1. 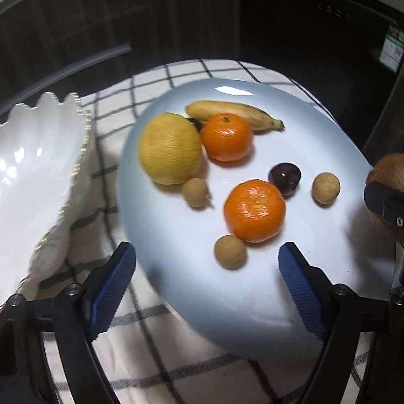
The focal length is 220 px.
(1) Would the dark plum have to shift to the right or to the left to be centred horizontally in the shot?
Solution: left
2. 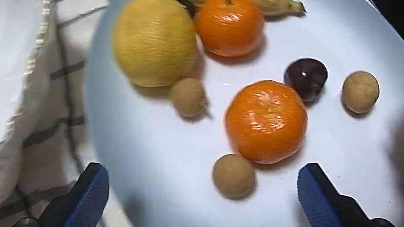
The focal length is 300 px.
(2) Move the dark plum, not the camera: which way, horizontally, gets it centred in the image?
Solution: left
